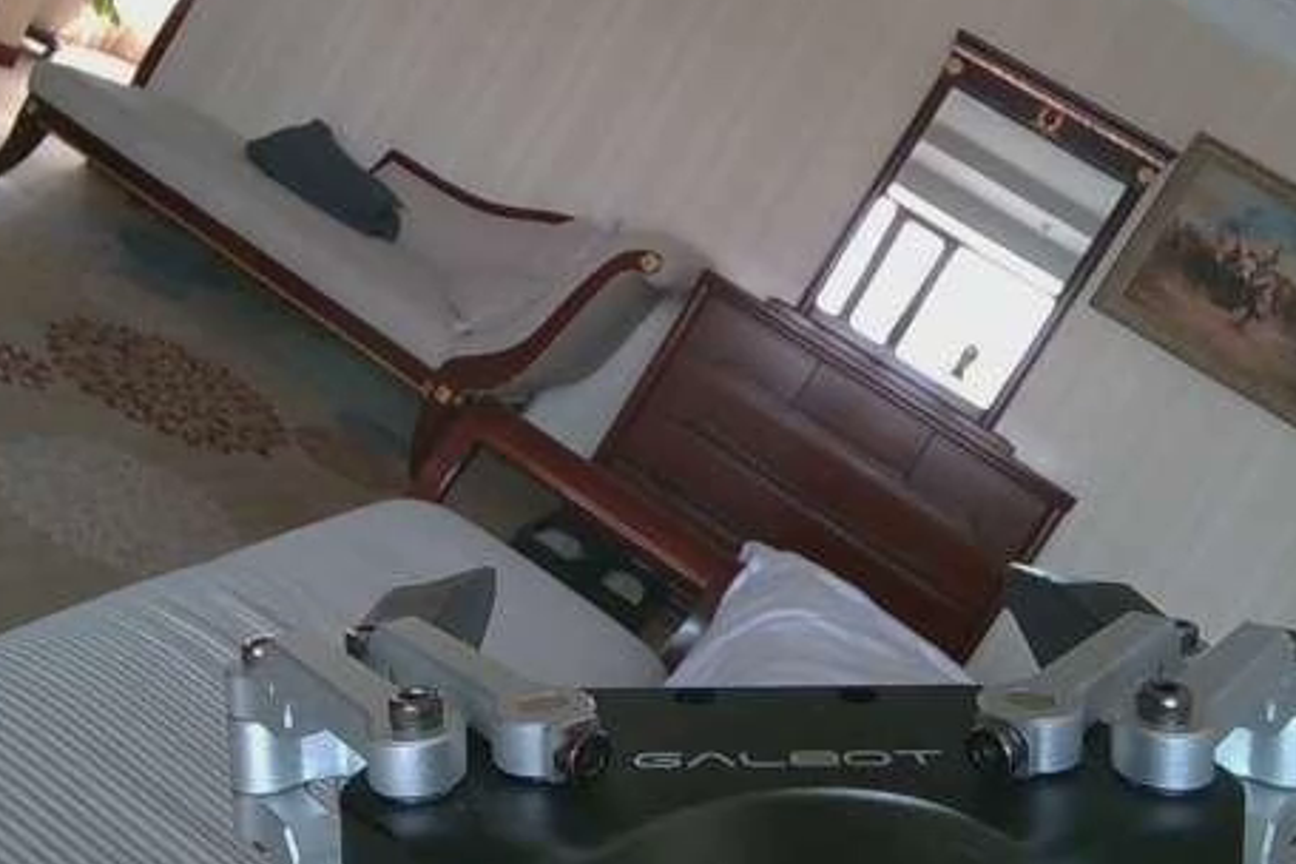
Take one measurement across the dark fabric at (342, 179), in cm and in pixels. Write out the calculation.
Real size ≈ 44.1 cm
Edges: (274, 134), (400, 218)
Apparent size = √((400 - 274)² + (218 - 134)²) = 151 px
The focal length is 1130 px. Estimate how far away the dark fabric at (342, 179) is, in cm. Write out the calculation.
Distance from the camera = focal length · real size / apparent size = 1130 · 44.1 / 151 = 330.0 cm
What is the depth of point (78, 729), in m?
0.755
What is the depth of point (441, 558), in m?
1.365
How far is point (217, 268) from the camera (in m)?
3.540
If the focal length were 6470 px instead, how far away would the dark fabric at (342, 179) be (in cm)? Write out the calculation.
Distance from the camera = focal length · real size / apparent size = 6470 · 44.1 / 151 = 1889.6 cm
